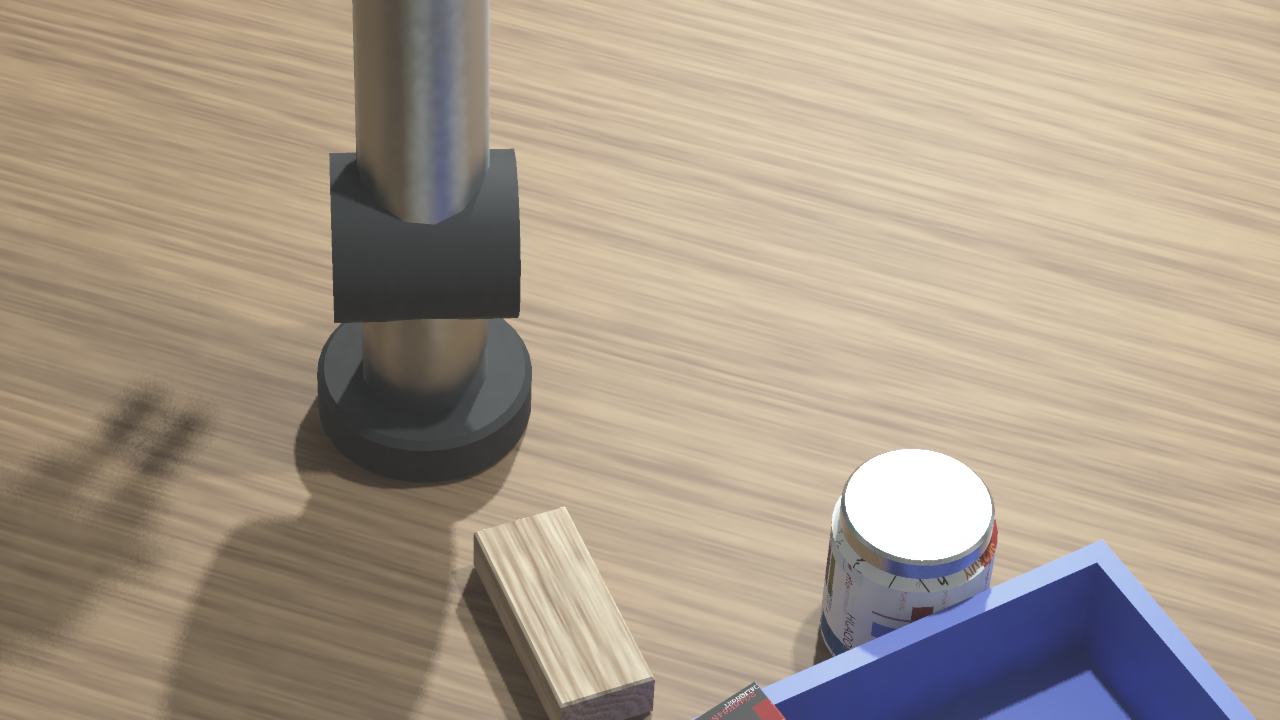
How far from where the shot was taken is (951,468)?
1921 mm

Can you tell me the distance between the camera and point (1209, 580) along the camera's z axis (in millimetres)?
2017

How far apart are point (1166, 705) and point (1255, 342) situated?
0.32 m

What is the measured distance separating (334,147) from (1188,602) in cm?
60.9

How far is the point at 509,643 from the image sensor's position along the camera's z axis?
6.448 feet

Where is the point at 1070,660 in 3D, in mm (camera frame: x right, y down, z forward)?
(237, 166, 1969)

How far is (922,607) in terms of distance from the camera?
74.65 inches

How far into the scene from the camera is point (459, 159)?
1918mm

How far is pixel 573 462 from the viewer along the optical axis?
6.753 feet

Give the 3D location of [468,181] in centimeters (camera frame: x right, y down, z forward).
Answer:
(-9.3, -9.7, 193.2)

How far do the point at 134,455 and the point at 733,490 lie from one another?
34.4cm

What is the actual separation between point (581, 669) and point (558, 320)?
0.29 m

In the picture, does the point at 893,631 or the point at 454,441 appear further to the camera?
the point at 454,441

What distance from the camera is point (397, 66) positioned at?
188.0 centimetres

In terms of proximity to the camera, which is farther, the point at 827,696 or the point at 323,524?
the point at 323,524

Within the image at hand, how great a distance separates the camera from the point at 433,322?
6.497 feet

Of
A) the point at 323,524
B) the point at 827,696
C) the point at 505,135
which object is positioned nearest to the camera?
the point at 827,696
